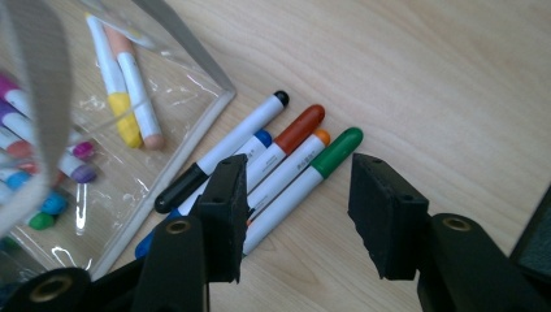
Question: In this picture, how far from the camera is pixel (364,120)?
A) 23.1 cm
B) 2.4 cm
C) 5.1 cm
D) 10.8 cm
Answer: A)

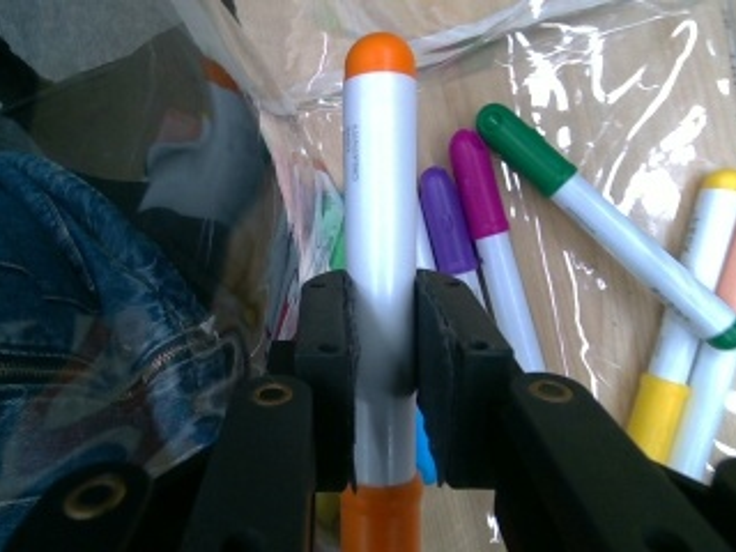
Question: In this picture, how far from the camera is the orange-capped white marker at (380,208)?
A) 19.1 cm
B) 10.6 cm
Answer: B)

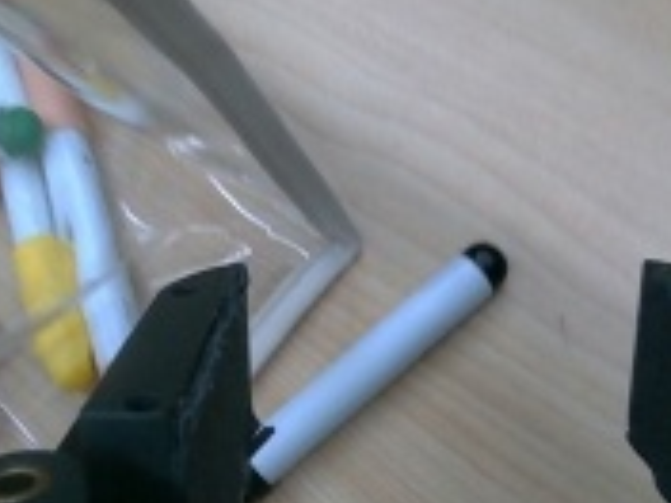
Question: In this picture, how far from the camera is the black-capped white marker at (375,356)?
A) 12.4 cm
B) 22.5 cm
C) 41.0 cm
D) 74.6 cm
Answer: B)

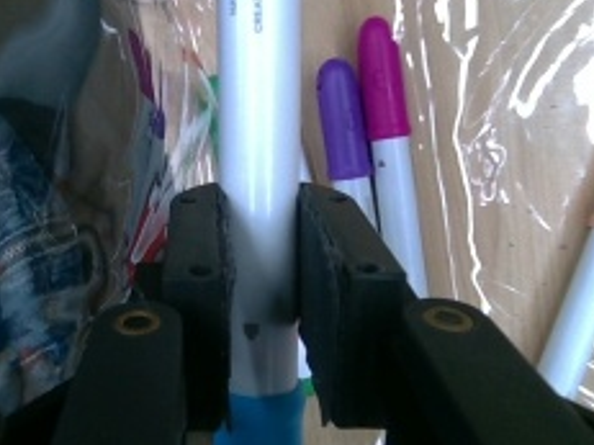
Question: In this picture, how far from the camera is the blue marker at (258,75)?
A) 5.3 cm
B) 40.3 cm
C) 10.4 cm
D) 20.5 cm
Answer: C)

